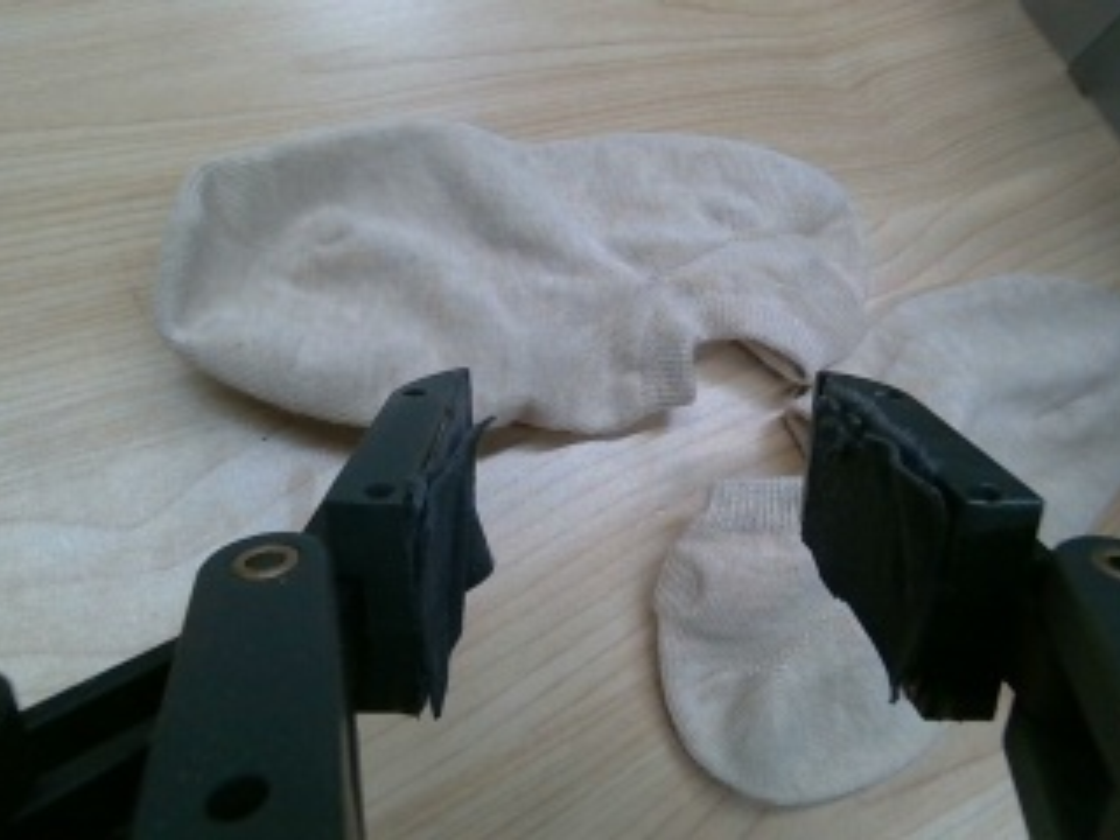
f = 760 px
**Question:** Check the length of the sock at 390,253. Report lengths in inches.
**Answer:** 7.1 in

